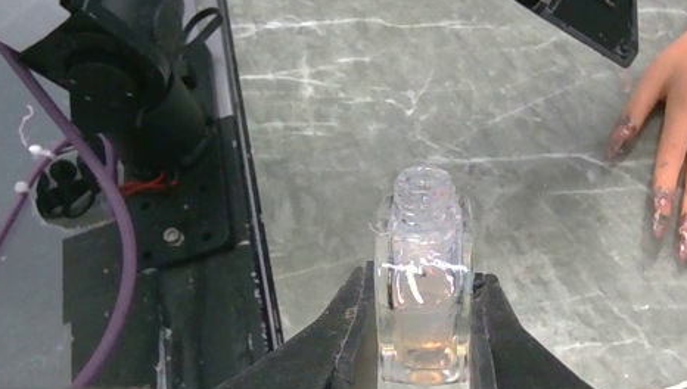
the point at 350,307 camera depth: 11.4 cm
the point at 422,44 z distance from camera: 50.2 cm
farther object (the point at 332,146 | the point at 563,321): the point at 332,146
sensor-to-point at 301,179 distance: 46.0 cm
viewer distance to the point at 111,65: 38.0 cm
